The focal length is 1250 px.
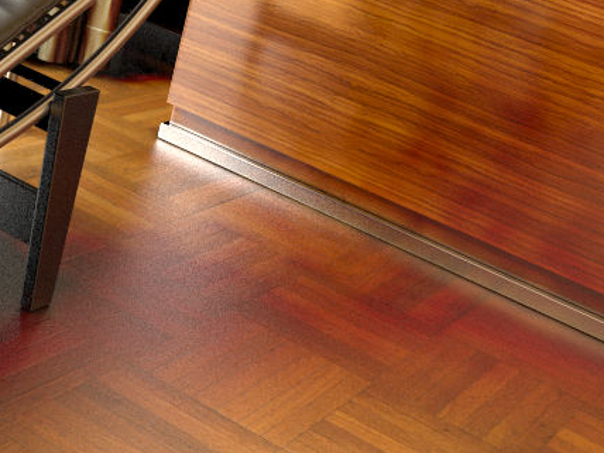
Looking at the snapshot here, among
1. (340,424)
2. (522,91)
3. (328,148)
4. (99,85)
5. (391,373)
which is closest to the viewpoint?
(340,424)

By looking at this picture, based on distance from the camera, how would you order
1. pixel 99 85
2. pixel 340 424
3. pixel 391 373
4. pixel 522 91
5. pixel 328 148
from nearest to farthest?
pixel 340 424
pixel 391 373
pixel 522 91
pixel 328 148
pixel 99 85

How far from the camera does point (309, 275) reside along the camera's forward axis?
2227mm

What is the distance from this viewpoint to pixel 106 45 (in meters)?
1.82

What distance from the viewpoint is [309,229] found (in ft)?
7.94

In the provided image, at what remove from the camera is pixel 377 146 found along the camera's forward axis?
2401 mm

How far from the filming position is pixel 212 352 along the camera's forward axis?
1904mm

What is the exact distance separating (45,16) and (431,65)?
2.78 ft

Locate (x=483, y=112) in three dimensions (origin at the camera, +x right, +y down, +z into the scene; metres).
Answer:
(0.33, -0.21, 2.27)

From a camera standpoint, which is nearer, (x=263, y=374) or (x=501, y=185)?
(x=263, y=374)

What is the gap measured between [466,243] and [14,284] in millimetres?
861

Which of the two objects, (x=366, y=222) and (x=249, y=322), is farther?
(x=366, y=222)

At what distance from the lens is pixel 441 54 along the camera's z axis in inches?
90.2

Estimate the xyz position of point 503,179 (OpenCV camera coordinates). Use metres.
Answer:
(0.37, -0.08, 2.28)

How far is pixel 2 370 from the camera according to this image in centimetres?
173

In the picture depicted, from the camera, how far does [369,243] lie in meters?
2.43

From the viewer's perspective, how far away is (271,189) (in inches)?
101

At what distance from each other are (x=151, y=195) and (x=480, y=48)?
2.22 feet

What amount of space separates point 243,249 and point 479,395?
52 centimetres

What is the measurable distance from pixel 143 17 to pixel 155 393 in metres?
0.54

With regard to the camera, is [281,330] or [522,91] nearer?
[281,330]

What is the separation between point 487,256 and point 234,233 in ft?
1.55

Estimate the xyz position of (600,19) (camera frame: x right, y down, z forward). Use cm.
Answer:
(52, -35, 212)
